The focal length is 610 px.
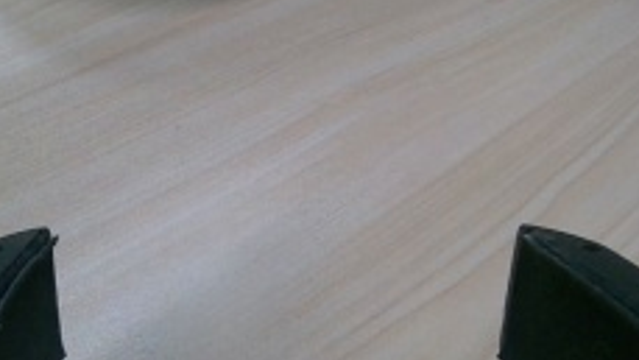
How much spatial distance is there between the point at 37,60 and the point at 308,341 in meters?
0.109

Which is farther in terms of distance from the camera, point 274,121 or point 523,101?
point 523,101

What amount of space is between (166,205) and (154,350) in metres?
0.039

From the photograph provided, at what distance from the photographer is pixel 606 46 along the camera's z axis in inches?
10.17

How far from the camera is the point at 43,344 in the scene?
87mm

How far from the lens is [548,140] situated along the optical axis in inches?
8.58

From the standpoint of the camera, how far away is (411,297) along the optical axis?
0.547ft

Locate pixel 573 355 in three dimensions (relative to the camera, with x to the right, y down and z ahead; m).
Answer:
(0.033, 0.024, 0.086)

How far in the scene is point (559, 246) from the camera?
0.092 m

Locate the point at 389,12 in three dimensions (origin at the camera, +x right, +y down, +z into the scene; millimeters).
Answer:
(23, -59, 226)

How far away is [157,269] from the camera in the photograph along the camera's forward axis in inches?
5.72

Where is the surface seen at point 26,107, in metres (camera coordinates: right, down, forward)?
(-0.079, -0.020, 0.156)

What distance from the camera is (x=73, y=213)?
5.71 inches

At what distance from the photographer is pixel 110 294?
138 millimetres

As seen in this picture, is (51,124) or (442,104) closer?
(51,124)

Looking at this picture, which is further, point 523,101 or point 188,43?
point 523,101

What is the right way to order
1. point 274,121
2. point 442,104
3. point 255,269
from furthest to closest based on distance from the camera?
point 442,104, point 274,121, point 255,269

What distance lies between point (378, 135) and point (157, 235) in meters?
0.078

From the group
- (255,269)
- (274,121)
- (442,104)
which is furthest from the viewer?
(442,104)

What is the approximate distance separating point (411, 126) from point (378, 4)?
0.176 ft

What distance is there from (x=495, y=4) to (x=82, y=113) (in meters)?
0.165

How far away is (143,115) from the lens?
168 mm
